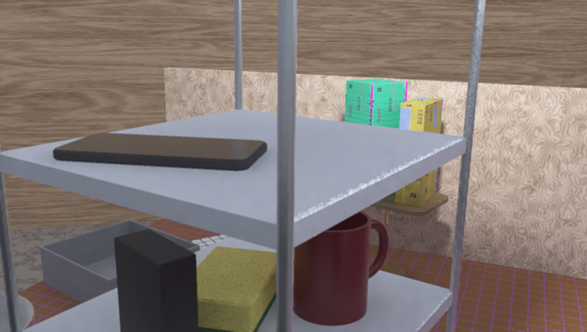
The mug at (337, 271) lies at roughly 19.1 in from the camera.
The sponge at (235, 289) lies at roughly 19.3 in from the camera.
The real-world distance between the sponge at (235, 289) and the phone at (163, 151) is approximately 5.8 in.
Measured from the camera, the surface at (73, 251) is 38.8 in away.
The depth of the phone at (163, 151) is 16.4 in.
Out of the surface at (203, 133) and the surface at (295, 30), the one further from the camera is the surface at (203, 133).
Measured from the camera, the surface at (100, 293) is 33.2 in away.
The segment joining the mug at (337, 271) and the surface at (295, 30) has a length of 10.7 in.
